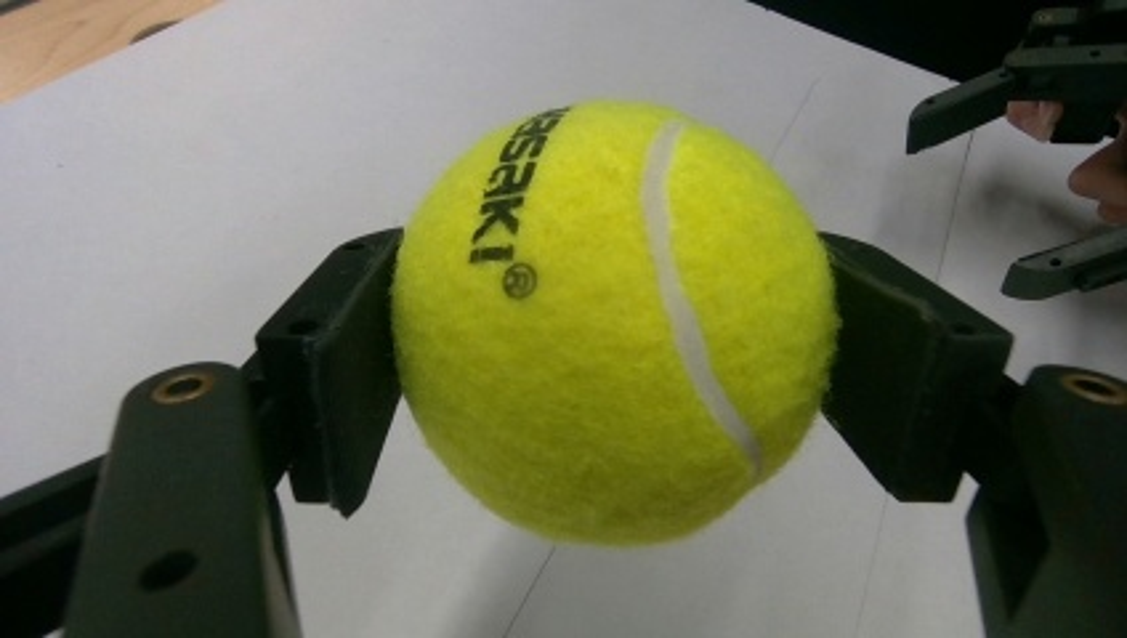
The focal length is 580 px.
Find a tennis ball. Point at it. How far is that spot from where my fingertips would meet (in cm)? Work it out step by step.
Where the fingertips would meet: at (615, 352), depth: about 11.2 cm
Tennis ball: at (615, 317), depth: about 7.2 cm
Forward = object depth - fingertip depth = 7.2 - 11.2 = -4.0 cm
Right of the fingertips: about -0.4 cm
Down from the fingertips: about -0.7 cm
Straight-line distance = sqrt(forward^2 + right^2 + down^2) = sqrt((-4.0)^2 + (-0.4)^2 + (-0.7)^2) = 4.1 cm
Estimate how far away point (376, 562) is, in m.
0.166
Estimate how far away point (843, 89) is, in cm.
34.5
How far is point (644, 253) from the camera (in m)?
0.073
